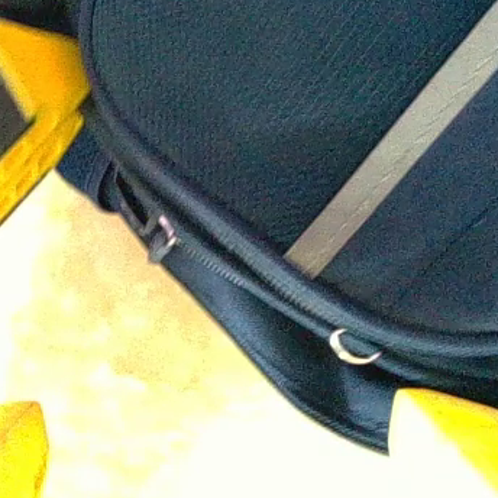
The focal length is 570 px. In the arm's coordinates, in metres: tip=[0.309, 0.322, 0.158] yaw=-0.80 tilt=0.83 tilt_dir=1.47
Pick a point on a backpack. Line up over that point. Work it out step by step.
Backpack: pixel (319, 44)
Going straight down, the gripper lands at: (384, 366)
Error right in the image ≈ -0.001 m
Error up in the image ≈ 0.086 m
Image right, in the arm's axes = (cos(yaw), sin(yaw)) = (cos(-0.80), sin(-0.80)) = (0.697, -0.717)
Image up, in the arm's axes = (-sin(yaw), cos(yaw)) = (0.717, 0.697)
Move = error right × image right + error up × image up = -0.001 × (0.697, -0.717) + 0.086 × (0.717, 0.697) = (0.061, 0.061) m
Goal = tip + move = (0.309, 0.322) + (0.061, 0.061) = (0.370, 0.383) m
Length of the move = √(0.061² + 0.061²) = 0.086 m
Lined up already (within 0.02 m)? 0.086 ≥ 0.02, so no
